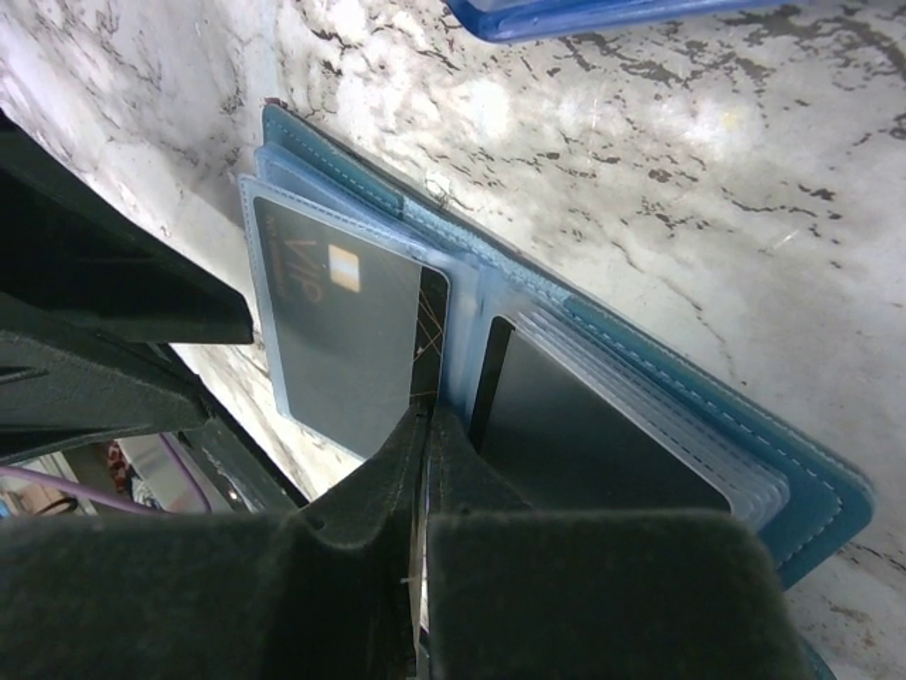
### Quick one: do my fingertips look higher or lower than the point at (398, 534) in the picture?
higher

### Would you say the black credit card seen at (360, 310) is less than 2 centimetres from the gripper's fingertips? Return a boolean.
false

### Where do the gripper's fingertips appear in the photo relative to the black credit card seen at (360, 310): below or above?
below

